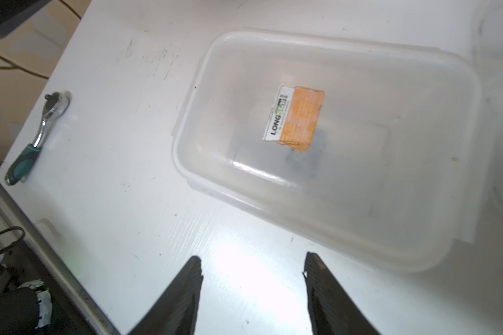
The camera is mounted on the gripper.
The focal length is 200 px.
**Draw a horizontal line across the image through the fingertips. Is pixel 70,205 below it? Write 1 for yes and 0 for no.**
0.

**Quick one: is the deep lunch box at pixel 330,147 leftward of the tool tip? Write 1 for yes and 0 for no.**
0

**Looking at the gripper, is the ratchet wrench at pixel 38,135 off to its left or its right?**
Left, as far as I can tell.

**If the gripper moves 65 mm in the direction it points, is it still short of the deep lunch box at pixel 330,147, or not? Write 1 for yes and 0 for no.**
1

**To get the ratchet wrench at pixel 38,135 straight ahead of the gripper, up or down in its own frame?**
It's down.

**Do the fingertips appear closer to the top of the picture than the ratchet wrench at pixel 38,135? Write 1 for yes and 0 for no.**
0.

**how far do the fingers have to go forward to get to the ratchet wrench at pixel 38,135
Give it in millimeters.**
About 244 mm.

